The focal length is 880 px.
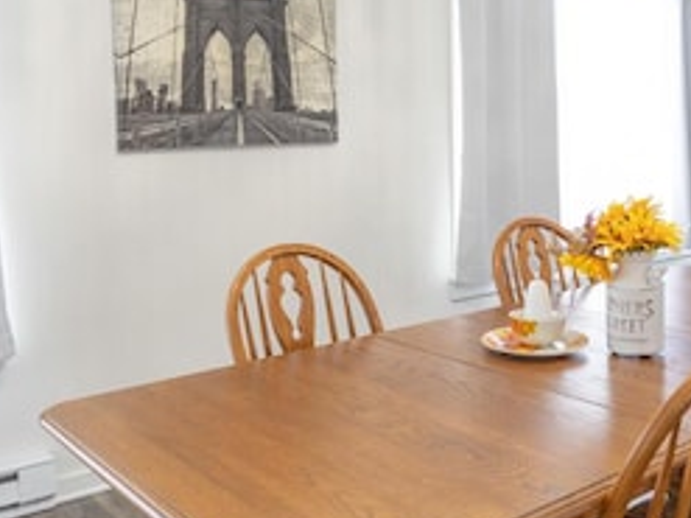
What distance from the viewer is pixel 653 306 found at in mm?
1997

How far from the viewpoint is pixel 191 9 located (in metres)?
3.24

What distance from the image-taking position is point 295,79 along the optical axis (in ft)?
11.4

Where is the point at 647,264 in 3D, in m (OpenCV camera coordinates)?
(0.69, 0.01, 1.96)

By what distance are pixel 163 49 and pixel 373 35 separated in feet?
2.93

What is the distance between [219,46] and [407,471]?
2.21 meters

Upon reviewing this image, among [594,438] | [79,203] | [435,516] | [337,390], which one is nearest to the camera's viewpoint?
[435,516]

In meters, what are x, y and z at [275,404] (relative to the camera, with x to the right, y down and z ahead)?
(-0.13, 0.28, 1.83)

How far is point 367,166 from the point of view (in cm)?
372

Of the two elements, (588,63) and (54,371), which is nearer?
(54,371)

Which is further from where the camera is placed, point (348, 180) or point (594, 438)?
point (348, 180)

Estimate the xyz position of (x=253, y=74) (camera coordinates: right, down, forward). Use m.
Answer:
(-0.34, -0.70, 3.37)

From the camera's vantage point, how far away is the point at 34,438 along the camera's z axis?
3206 mm

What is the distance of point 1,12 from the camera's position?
9.74 ft

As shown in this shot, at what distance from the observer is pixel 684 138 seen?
4723 mm

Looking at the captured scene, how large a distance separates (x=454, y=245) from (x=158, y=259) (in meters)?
1.31

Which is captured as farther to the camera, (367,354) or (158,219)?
(158,219)

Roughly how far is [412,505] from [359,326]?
2.45 meters

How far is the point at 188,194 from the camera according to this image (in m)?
3.35

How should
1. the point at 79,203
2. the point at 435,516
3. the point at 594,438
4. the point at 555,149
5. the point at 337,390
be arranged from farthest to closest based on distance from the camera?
the point at 555,149 → the point at 79,203 → the point at 337,390 → the point at 594,438 → the point at 435,516

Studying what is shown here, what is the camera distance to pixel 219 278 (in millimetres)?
3460

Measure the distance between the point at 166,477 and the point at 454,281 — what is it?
2591 millimetres

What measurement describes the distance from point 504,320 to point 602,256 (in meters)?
0.53
